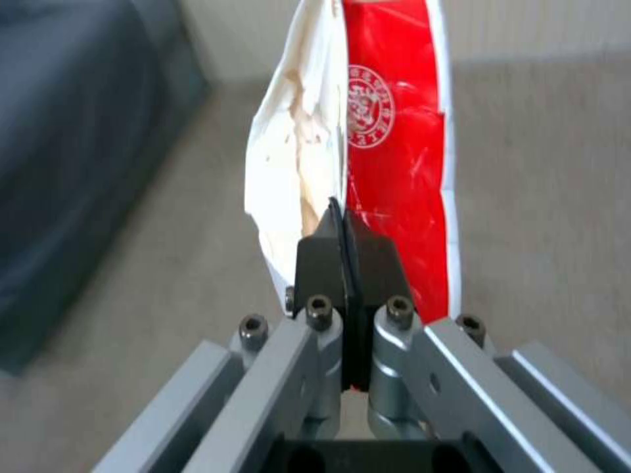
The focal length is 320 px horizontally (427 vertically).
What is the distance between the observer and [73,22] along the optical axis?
0.706 meters

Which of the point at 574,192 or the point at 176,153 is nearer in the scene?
the point at 574,192

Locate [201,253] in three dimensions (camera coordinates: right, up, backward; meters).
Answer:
(-0.243, -0.024, -0.677)

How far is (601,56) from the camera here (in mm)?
650

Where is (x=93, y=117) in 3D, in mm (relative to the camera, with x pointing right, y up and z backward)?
(-471, 192, -674)

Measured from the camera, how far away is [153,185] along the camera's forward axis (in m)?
0.849

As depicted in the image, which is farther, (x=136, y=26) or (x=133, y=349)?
(x=136, y=26)

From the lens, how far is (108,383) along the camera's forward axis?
22.85 inches

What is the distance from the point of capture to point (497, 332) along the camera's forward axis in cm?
44.3

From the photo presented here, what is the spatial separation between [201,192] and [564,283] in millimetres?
722

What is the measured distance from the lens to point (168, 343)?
58.6 centimetres

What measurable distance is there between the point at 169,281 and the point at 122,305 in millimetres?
107

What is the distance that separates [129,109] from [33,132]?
206mm

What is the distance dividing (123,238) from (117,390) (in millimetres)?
308

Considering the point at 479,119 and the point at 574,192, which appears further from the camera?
the point at 479,119

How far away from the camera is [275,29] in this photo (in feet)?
2.804

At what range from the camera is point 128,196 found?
0.804 metres

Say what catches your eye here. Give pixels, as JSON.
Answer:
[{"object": "round white seal", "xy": [370, 115]}]
